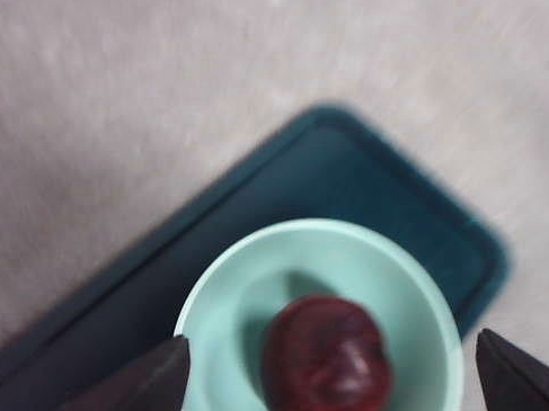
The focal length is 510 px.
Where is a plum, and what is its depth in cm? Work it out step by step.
Position in the image: (324, 365)
Edge pixels: (262, 378), (384, 351)
Size in the image = √((384 − 262)² + (378 − 351)²) = 125 px
Physical size ≈ 5.6 cm
Distance from the camera = focal length × physical size ÷ size in the image = 510 × 5.6 ÷ 125 = 22.8 cm
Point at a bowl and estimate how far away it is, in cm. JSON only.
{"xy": [219, 292], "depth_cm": 23.6}
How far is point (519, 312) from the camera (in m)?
0.30
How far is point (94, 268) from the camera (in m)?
0.27
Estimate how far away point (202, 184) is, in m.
0.30
